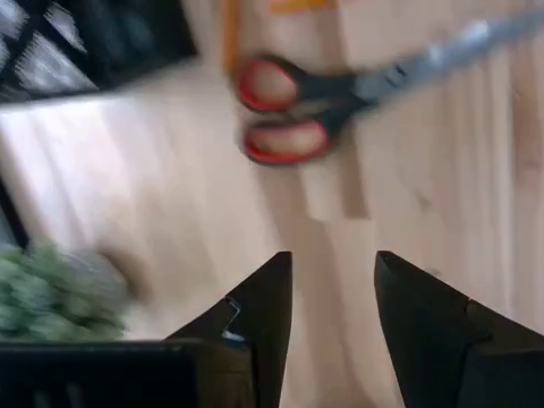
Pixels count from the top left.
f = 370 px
Out of the point at (147, 70) and the scissors seen at (364, 92), the one further from the camera is the point at (147, 70).
Out of the point at (94, 116) and the point at (540, 270), the one further from the camera is the point at (94, 116).
Out of the point at (396, 142) and the point at (486, 79), the one further from the camera is the point at (396, 142).
Out of the point at (27, 277) and the point at (294, 119), the one further from the camera is the point at (27, 277).
Straight-line distance, the scissors seen at (364, 92) to the point at (294, 119): 49 millimetres.
The direct distance between the point at (94, 116) and the point at (540, 270) works out to 358 millimetres.
